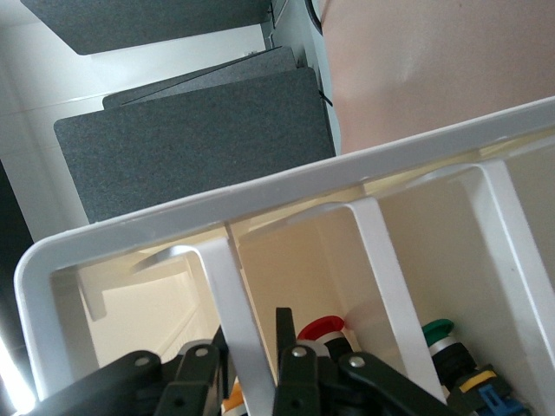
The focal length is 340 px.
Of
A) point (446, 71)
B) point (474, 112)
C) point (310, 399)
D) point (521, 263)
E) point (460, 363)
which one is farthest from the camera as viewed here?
point (446, 71)

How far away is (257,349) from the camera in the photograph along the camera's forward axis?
128 mm

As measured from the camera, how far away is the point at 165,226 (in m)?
0.127

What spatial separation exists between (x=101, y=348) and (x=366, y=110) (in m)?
0.422

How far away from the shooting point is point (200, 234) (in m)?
0.133

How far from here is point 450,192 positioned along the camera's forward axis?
0.184 meters

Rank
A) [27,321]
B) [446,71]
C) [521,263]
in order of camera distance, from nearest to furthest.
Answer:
[27,321] < [521,263] < [446,71]

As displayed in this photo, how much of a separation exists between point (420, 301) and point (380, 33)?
30.3 centimetres

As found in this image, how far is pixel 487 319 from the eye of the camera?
19.4 centimetres

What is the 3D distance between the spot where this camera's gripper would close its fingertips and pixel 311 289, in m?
0.082

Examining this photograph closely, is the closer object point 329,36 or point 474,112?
point 474,112

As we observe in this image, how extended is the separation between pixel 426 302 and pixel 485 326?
50 mm

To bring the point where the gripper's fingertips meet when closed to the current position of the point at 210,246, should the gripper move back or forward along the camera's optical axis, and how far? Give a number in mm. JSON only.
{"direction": "back", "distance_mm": 34}

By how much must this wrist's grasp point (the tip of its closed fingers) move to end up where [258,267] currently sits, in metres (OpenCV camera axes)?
(-0.004, -0.025, 0.063)

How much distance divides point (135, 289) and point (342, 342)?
142mm

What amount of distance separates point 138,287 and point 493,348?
22.1 centimetres

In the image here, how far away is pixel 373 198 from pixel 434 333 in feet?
0.428

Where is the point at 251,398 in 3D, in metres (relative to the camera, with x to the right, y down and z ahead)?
(-0.011, 0.071, 0.127)

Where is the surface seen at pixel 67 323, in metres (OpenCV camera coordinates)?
(-0.079, 0.041, 0.123)

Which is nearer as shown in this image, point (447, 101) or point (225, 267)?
point (225, 267)

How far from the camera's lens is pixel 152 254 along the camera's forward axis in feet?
0.465

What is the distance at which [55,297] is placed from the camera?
12.1 centimetres

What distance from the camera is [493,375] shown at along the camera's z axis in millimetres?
191

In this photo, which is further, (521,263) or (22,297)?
(521,263)

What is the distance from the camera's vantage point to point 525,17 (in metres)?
0.217

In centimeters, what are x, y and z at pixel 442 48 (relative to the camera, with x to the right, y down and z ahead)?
(14.3, -14.4, 29.4)

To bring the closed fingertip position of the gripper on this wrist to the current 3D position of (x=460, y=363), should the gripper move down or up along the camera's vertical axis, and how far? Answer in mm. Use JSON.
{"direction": "down", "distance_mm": 31}
